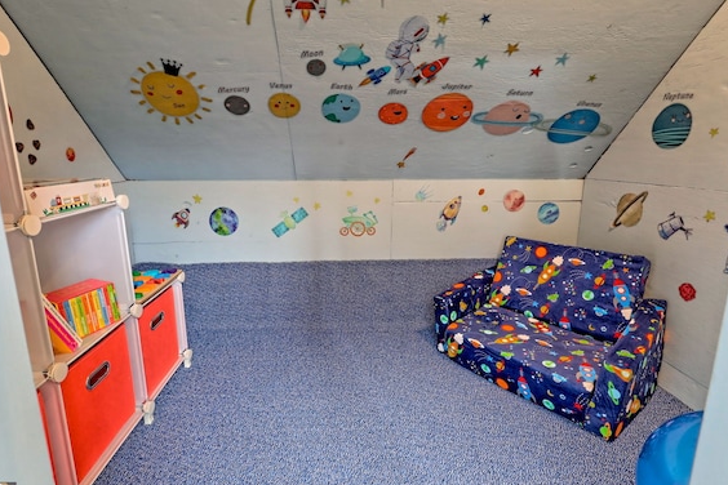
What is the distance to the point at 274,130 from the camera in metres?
2.12

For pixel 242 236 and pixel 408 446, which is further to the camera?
pixel 242 236

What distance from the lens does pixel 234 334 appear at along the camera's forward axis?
253 cm

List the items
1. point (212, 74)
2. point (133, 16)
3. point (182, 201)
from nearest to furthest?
point (133, 16) → point (212, 74) → point (182, 201)

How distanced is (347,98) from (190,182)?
4.11 feet

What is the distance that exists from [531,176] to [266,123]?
1801 millimetres

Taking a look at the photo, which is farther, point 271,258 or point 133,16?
point 271,258

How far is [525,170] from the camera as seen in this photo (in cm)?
257

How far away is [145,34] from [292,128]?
0.81 meters

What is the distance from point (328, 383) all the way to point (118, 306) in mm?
1106

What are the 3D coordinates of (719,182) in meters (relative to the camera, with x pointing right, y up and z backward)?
(1.61, 0.28, -1.77)

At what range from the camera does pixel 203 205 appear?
2502 mm

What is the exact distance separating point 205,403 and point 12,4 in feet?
6.22

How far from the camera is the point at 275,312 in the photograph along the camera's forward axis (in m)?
2.66

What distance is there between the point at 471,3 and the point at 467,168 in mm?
1148

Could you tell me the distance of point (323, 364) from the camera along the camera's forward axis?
2.23m

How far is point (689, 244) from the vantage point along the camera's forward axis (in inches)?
75.7

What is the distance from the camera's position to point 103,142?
6.98ft

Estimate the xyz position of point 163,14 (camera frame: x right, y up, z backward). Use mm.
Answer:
(-823, 932, -1467)

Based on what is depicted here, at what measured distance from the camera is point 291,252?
2.65m

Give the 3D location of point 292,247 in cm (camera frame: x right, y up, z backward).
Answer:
(-52, -3, -264)

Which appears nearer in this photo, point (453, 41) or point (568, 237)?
point (453, 41)

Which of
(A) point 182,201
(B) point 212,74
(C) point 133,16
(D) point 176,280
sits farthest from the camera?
(A) point 182,201
